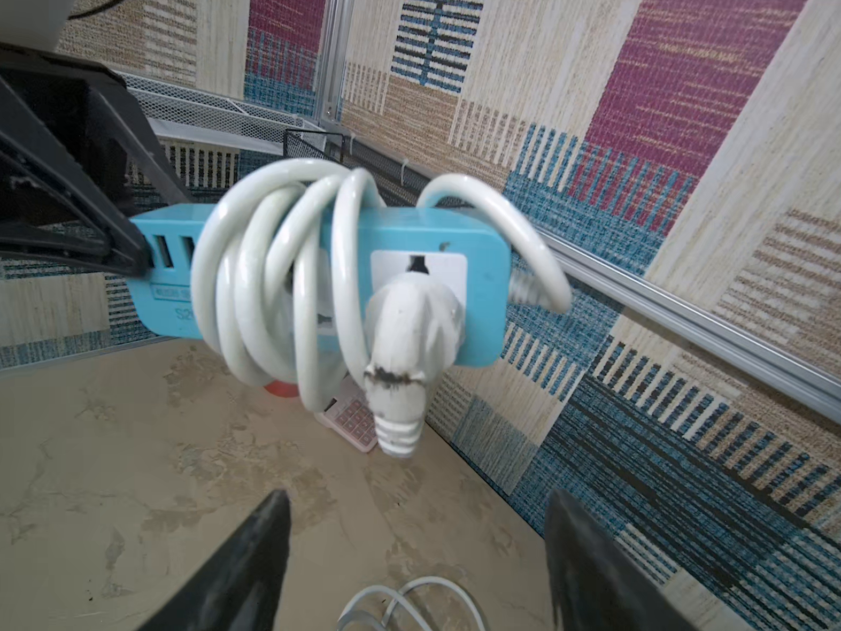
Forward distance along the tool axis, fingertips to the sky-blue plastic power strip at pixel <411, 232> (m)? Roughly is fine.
0.06

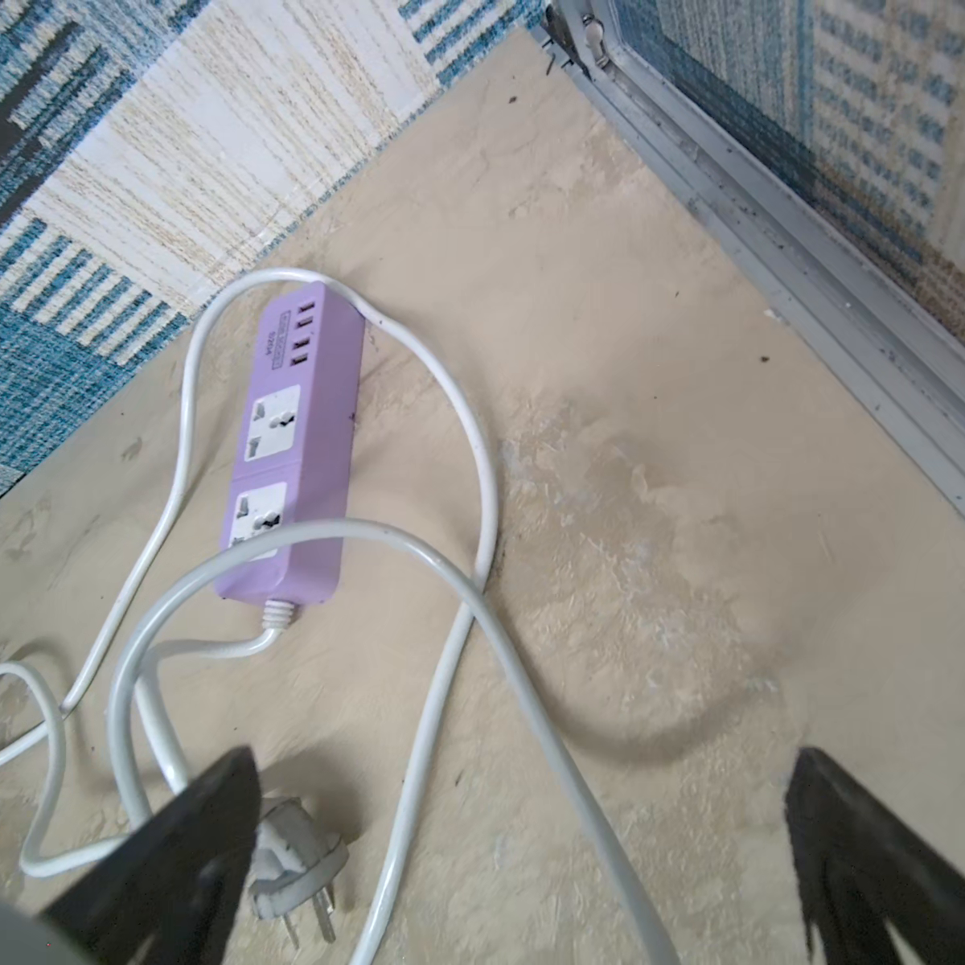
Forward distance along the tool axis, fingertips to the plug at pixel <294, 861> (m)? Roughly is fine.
0.05

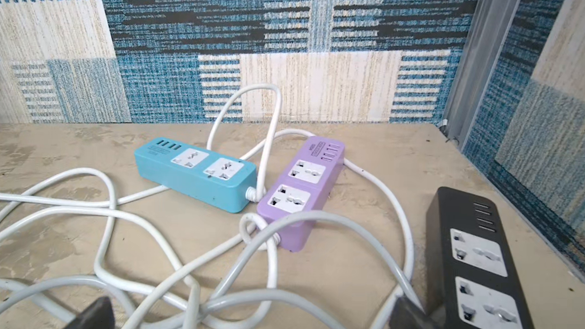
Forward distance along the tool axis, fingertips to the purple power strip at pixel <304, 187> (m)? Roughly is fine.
0.19

